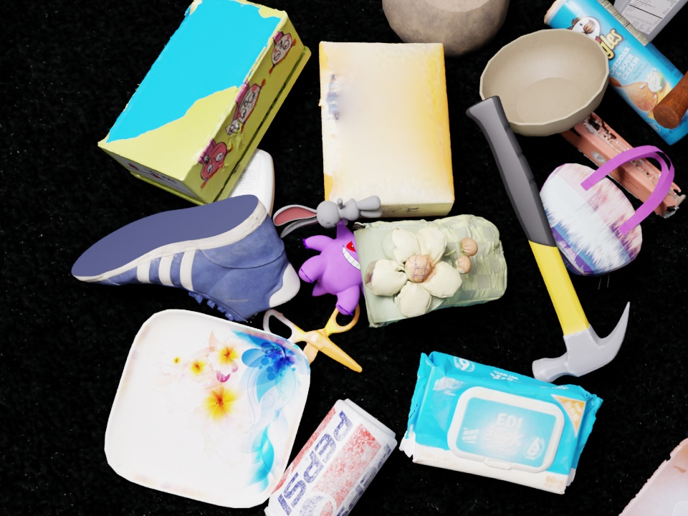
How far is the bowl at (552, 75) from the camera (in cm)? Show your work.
Edge pixels: (480, 82), (607, 82)
Real size ≈ 15.3 cm
Size in pixels = 607 - 480 = 127 px
Focal length ≈ 660 px
Depth = focal length × real size / size in pixels = 660 × 15.3 / 127 = 79.5 cm
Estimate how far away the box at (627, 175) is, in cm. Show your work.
Edge pixels: (578, 123), (678, 209)
Real size ≈ 16.4 cm
Size in pixels = √((678 - 578)² + (209 - 123)²) = 132 px
Depth = focal length × real size / size in pixels = 660 × 16.4 / 132 = 82.0 cm
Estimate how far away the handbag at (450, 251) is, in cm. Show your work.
Edge pixels: (361, 278), (504, 256)
Real size ≈ 15.6 cm
Size in pixels = √((504 - 361)² + (278 - 256)²) = 145 px
Depth = focal length × real size / size in pixels = 660 × 15.6 / 145 = 71.0 cm
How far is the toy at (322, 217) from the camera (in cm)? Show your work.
Edge pixels: (274, 223), (380, 201)
Real size ≈ 11.4 cm
Size in pixels = √((380 - 274)² + (223 - 201)²) = 108 px
Depth = focal length × real size / size in pixels = 660 × 11.4 / 108 = 69.7 cm
